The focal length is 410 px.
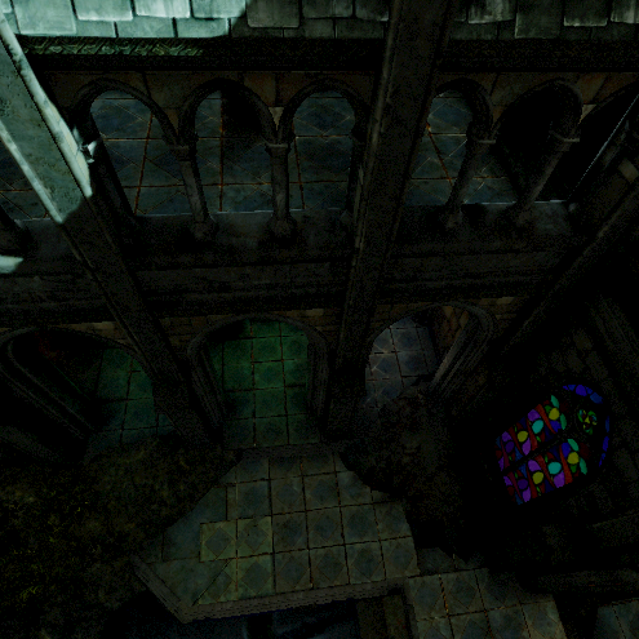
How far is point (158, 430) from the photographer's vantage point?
395 inches

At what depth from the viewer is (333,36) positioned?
11.0 ft

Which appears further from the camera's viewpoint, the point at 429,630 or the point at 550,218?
the point at 429,630

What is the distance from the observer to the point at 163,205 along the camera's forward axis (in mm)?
6993

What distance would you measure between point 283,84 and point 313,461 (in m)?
8.27

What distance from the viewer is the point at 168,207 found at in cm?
698

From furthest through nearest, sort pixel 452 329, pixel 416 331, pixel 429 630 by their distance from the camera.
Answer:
pixel 416 331 → pixel 452 329 → pixel 429 630

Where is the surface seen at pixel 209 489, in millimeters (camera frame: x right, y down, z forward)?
(-2567, 4018, 9429)

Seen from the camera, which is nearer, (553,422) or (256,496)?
(256,496)

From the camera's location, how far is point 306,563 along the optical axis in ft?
28.4

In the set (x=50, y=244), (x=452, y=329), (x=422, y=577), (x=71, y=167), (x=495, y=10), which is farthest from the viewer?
(x=452, y=329)

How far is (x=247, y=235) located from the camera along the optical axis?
533 cm

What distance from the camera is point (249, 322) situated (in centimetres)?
1200

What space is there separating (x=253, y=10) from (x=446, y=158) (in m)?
5.75

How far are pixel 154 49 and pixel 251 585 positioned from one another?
30.0 feet

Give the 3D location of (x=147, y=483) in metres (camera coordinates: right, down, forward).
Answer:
(-3.89, 3.74, 9.14)

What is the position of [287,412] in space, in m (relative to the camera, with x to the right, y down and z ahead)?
(-0.83, 2.43, 10.49)

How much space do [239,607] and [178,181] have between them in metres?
8.41

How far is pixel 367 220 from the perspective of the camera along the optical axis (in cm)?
483

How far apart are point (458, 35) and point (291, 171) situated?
455 cm

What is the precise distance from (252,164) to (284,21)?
15.0 ft

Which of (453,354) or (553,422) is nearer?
(453,354)

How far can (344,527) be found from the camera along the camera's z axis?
9.15m
